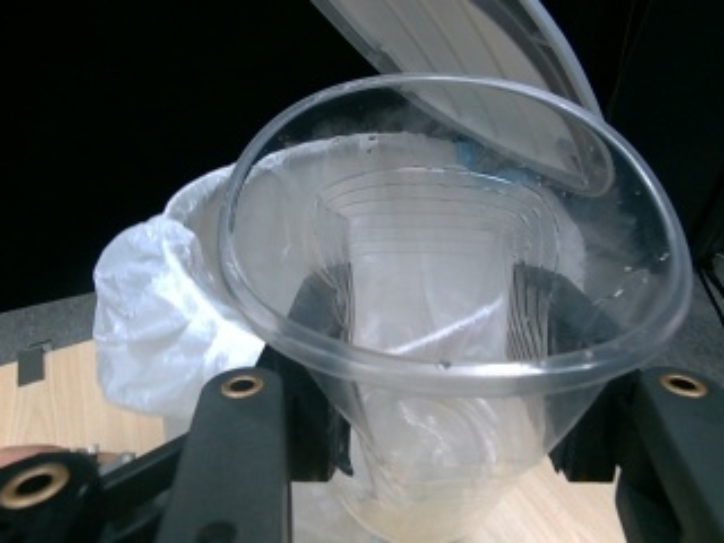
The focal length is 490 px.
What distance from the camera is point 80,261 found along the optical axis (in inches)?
49.17

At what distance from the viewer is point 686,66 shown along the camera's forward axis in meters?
1.227

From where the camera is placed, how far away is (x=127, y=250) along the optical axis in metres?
0.262

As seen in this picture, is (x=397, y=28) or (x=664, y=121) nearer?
(x=397, y=28)

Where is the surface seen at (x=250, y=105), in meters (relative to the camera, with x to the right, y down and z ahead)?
(-0.251, -0.375, 1.119)

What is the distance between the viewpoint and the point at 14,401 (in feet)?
1.498

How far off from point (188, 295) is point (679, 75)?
4.829ft

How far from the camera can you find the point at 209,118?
110.8 cm

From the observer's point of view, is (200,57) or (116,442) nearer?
(116,442)

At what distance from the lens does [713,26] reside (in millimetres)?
1158

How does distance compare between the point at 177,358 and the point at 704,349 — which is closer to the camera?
the point at 177,358

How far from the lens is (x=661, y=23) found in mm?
1182

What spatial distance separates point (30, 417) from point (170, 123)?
2.611 ft

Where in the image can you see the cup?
(453, 295)

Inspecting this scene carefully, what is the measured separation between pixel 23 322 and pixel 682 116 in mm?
1876

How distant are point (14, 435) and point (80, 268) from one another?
0.939 meters

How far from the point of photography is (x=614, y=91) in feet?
4.304

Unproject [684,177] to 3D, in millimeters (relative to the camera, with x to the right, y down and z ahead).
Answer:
(975, -284, 1426)
